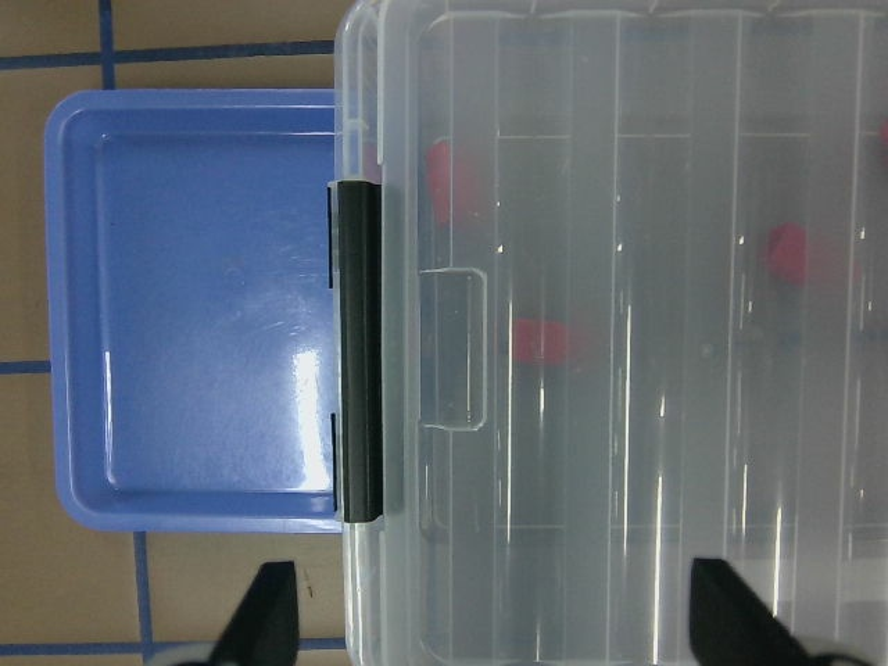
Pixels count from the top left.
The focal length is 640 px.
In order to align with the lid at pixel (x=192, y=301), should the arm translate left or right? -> Left.
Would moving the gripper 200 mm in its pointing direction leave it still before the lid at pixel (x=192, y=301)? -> Yes.
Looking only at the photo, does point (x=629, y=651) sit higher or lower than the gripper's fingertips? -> Lower.
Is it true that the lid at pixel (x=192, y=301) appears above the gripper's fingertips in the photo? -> Yes.
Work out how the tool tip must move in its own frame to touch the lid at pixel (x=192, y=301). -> 216 mm left, then 47 mm up, then 356 mm forward.
